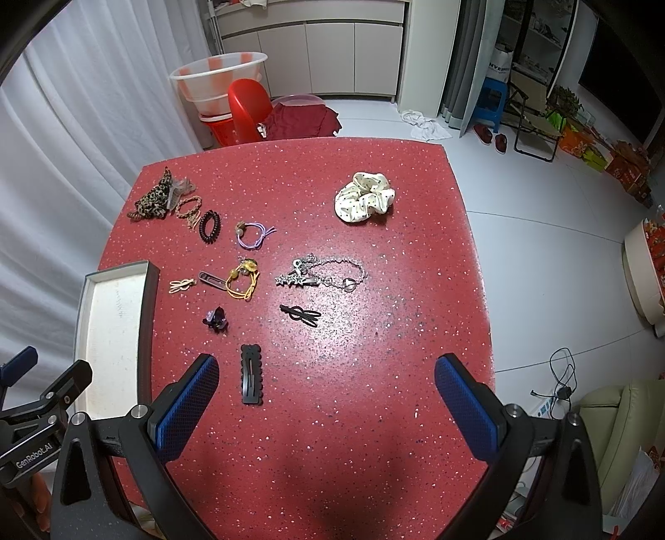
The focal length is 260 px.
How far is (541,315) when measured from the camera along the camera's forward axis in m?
0.856

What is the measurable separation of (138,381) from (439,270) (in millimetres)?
475

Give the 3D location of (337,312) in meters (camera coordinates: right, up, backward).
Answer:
(0.017, -0.039, -0.340)

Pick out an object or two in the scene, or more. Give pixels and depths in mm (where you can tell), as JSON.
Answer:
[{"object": "cream scrunchie", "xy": [365, 197], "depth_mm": 366}, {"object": "black clip", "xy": [301, 315], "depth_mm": 337}, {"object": "silver bracelet", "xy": [333, 274]}, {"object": "yellow tie", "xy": [243, 281]}]

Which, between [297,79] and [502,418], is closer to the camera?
[502,418]

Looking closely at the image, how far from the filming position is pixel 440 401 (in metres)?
0.286

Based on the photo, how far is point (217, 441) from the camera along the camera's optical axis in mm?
278

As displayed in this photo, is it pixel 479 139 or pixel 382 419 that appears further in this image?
pixel 479 139

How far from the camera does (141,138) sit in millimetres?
650

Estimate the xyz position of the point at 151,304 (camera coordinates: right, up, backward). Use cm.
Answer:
(-28.0, -3.4, -34.3)

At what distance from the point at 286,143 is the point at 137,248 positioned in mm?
377

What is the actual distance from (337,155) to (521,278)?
3.370 feet

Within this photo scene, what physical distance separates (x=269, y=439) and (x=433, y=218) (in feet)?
1.363

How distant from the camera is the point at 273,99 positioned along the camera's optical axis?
4.664 ft

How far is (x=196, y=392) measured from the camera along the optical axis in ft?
0.287

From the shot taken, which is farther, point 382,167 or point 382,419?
point 382,167

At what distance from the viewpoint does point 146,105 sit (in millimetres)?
615

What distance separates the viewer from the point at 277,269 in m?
0.369
